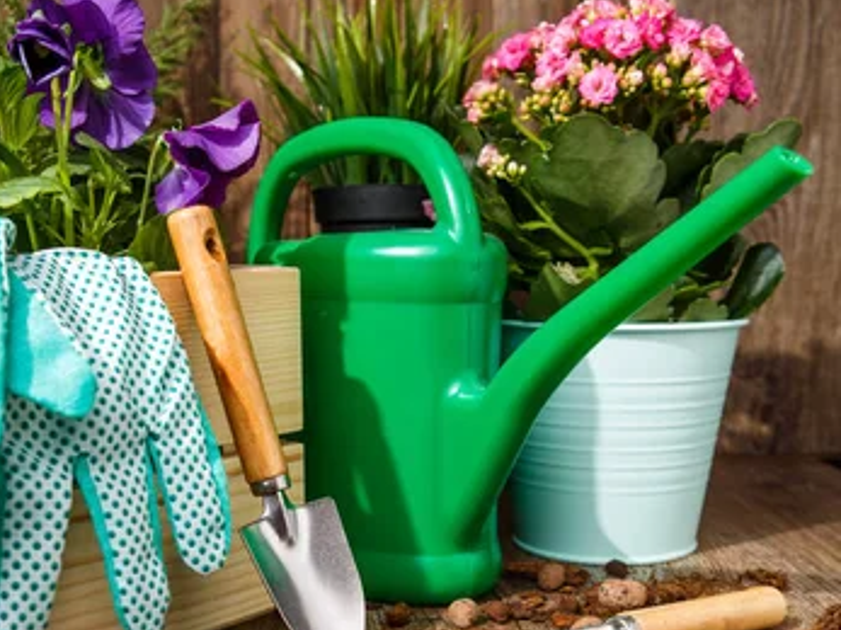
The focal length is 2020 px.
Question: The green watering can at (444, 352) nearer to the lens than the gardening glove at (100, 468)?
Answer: No.

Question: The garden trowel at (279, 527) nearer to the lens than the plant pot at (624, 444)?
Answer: Yes.

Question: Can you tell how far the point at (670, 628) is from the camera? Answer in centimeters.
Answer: About 92.5 cm.

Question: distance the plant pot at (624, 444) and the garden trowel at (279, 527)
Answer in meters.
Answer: About 0.277 m.

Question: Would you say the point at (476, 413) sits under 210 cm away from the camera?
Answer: Yes.

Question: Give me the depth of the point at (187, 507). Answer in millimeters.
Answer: About 919 mm.

